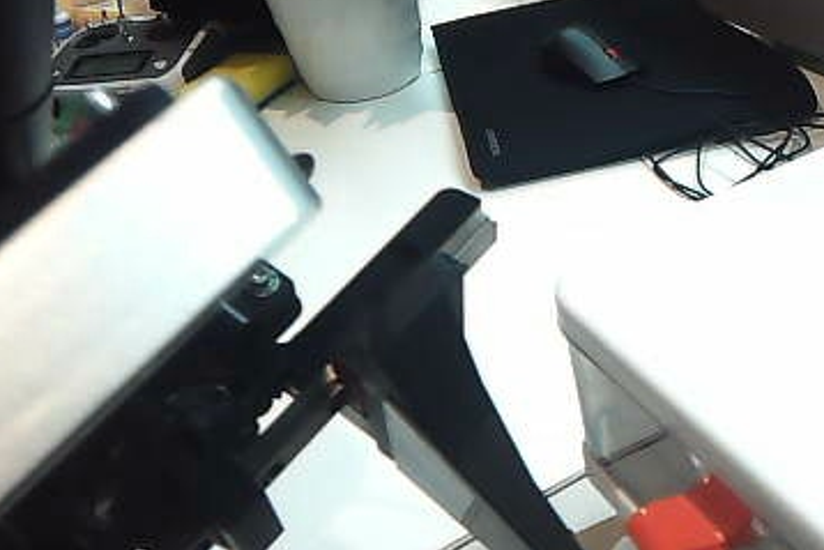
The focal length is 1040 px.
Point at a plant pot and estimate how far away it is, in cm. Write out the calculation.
Position in the image: (348, 19)
Edge pixels: (284, 37), (420, 26)
Size in the image = sqrt((420 - 284)^2 + (37 - 26)^2) = 136 px
Real size: about 12.5 cm
Distance from the camera = focal length * real size / size in the image = 1040 * 12.5 / 136 = 95.6 cm
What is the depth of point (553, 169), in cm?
80.8
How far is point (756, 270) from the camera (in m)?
0.24
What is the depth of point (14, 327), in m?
0.12
